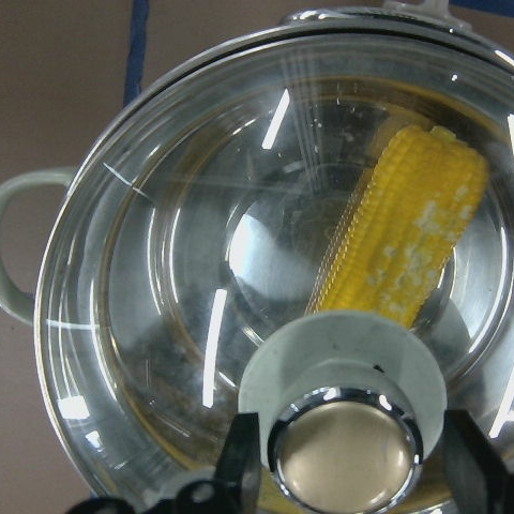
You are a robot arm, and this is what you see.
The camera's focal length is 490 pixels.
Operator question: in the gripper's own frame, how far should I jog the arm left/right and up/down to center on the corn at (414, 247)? 3.4 centimeters right, then 5.7 centimeters up
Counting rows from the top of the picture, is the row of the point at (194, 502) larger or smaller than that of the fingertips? larger
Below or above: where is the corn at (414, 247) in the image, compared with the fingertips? above
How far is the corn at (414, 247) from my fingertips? approx. 9.7 centimeters
